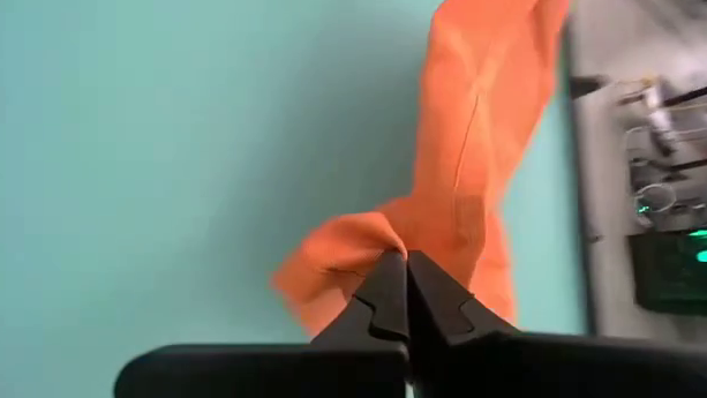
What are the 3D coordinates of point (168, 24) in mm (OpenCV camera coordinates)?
(-150, -142, 305)

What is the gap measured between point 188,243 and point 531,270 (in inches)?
15.50

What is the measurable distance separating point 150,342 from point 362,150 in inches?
9.54

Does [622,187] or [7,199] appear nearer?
[7,199]

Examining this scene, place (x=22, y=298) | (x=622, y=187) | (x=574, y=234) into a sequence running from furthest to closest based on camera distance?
(x=622, y=187)
(x=574, y=234)
(x=22, y=298)

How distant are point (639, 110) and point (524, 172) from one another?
2.86 meters

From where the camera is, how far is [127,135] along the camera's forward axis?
27.5 cm

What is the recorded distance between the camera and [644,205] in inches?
94.41

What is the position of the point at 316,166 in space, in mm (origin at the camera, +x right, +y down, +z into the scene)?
(-34, -30, 345)

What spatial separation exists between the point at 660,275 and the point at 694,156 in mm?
979

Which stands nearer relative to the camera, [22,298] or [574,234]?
[22,298]

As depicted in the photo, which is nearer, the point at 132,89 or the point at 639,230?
the point at 132,89

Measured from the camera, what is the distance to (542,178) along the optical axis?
1.676 feet

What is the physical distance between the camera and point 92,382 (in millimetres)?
228

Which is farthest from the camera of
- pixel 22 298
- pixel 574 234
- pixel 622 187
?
pixel 622 187

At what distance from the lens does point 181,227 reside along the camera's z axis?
276 millimetres

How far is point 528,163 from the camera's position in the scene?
50.2 centimetres

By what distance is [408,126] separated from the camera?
0.42 metres

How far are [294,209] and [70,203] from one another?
0.511 feet

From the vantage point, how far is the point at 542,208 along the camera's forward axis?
0.50m

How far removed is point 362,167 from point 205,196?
15.2 centimetres

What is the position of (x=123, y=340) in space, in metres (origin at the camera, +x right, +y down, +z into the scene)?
(-0.148, 0.092, 0.240)

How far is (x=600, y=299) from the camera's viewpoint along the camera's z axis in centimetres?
50.2
